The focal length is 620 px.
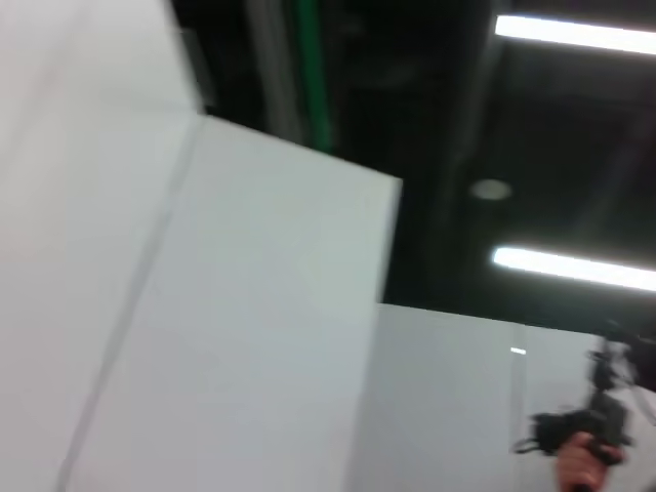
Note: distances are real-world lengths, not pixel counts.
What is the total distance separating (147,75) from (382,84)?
226.6 centimetres

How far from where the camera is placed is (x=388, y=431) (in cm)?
153.3

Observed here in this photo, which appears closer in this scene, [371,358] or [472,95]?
[371,358]

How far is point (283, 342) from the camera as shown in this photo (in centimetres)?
103.7

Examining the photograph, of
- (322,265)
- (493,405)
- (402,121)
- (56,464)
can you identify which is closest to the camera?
(56,464)

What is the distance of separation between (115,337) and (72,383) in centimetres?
9.2

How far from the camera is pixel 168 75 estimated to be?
1102 millimetres

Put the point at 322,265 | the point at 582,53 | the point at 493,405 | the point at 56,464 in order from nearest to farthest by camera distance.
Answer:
1. the point at 56,464
2. the point at 322,265
3. the point at 493,405
4. the point at 582,53

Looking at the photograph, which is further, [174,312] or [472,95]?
[472,95]

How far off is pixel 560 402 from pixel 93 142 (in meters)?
1.220

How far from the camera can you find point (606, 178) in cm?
335.8

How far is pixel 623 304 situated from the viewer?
425.0 centimetres

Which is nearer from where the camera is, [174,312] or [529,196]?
[174,312]

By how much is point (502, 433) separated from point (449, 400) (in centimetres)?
14.2

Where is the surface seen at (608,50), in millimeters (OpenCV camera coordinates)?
(1177, -814, 2586)

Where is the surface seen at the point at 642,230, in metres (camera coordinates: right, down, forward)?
(1.857, -0.109, 3.650)

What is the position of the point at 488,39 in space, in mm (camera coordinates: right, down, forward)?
(707, -889, 2666)

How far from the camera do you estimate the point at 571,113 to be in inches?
117.63

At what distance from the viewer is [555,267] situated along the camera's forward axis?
12.892 ft

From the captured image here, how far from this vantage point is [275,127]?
3.064 metres

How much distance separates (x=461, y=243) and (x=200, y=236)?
341.0 centimetres

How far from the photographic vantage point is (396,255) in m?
4.650

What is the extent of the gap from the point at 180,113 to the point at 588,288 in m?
3.703
